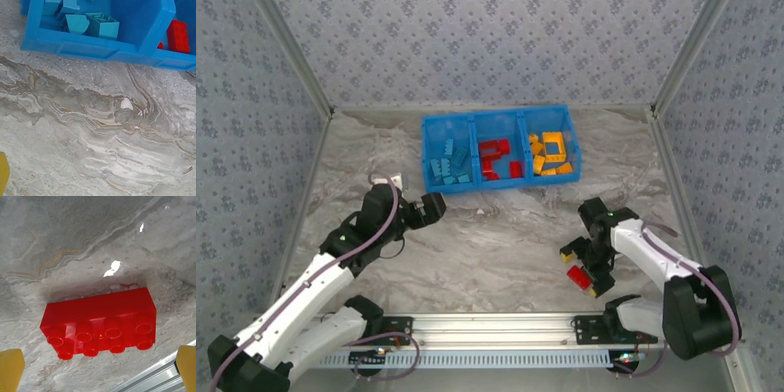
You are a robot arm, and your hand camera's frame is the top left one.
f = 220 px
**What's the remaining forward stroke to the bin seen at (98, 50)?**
195 millimeters in the pointing direction.

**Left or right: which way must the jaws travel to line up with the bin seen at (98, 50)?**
The bin seen at (98, 50)? left.

